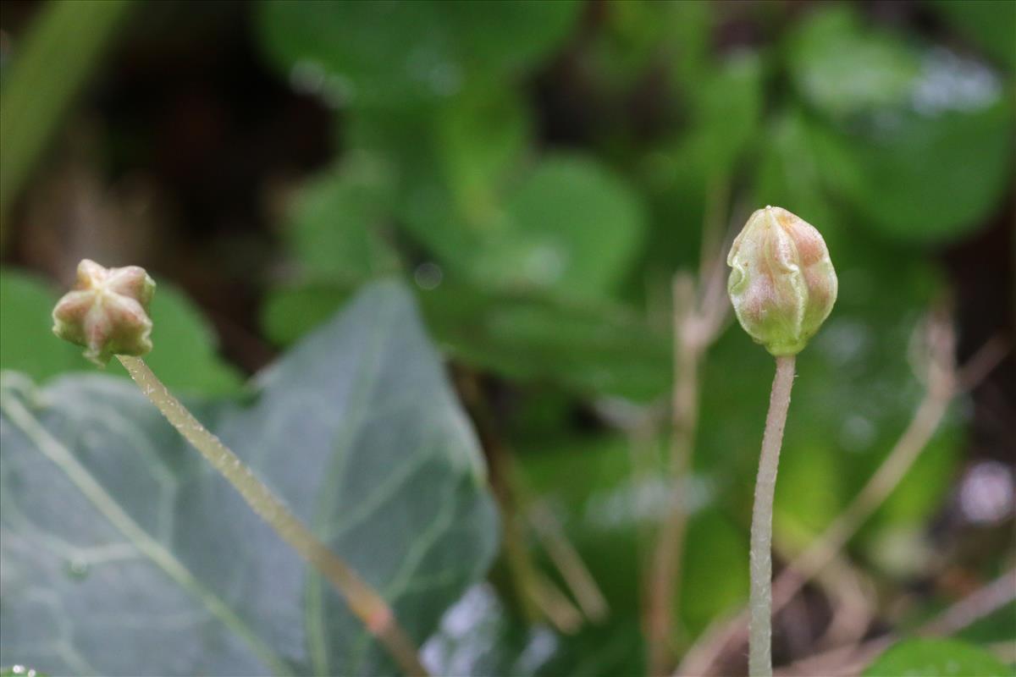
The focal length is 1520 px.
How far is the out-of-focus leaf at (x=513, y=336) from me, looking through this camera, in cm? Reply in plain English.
The range from the camera to the out-of-focus leaf at (x=513, y=336) is 13.1 centimeters.
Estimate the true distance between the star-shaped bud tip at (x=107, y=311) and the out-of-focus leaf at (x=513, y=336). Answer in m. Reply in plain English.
The distance separating the star-shaped bud tip at (x=107, y=311) and the out-of-focus leaf at (x=513, y=336) is roughly 0.057 meters.
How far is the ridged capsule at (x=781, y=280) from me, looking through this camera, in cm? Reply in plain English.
The ridged capsule at (x=781, y=280) lies at roughly 7.9 centimeters from the camera.
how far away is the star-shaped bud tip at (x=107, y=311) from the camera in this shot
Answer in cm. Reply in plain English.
Along the camera's viewing axis, the star-shaped bud tip at (x=107, y=311) is 7.8 centimeters out.
